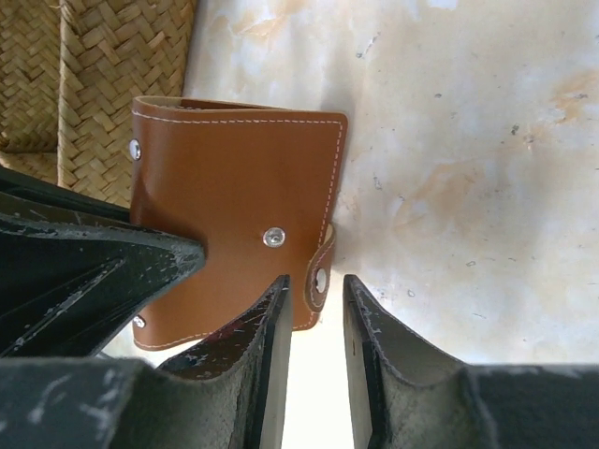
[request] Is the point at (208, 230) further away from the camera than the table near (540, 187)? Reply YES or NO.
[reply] YES
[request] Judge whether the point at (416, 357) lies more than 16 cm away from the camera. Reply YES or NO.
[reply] NO
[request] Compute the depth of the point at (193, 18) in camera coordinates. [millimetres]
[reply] 206
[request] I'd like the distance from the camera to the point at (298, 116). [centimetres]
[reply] 14.7
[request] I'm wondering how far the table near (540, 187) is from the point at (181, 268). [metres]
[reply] 0.127
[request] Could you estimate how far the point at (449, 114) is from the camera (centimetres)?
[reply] 13.7
